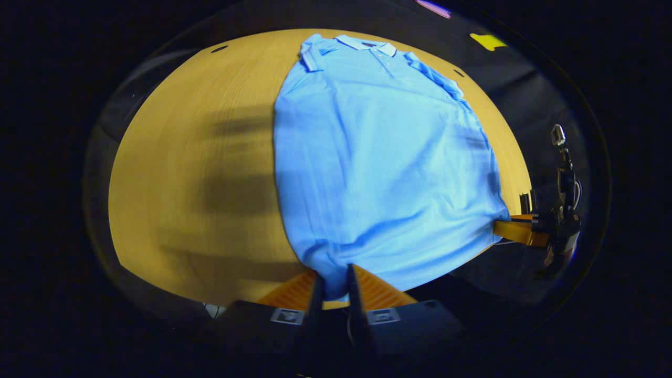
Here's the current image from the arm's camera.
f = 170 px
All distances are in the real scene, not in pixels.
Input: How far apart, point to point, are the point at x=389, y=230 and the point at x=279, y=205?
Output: 10.0 cm.
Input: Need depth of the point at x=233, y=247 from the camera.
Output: 12.2 cm.
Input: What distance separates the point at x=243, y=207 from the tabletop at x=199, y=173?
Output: 6.8 cm.
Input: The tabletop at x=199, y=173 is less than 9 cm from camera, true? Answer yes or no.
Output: No.
